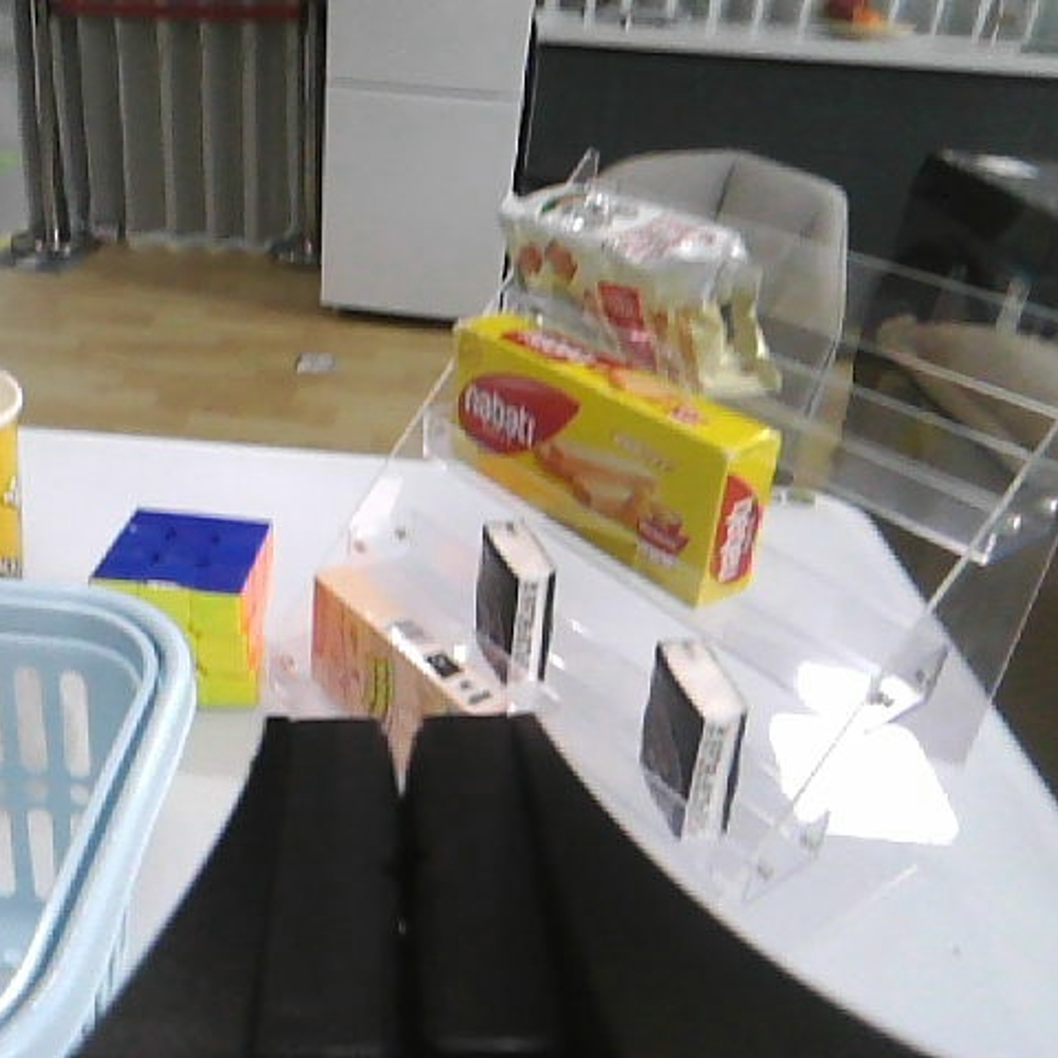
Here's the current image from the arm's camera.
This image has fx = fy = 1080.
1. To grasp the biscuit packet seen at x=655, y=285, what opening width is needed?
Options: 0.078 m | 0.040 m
0.078 m
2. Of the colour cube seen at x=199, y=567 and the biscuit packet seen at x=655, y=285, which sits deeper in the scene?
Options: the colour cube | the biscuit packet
the colour cube
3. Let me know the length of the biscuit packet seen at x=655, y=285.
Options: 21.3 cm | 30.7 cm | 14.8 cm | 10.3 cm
14.8 cm
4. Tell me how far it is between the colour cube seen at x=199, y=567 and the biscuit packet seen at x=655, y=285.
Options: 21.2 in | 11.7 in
11.7 in
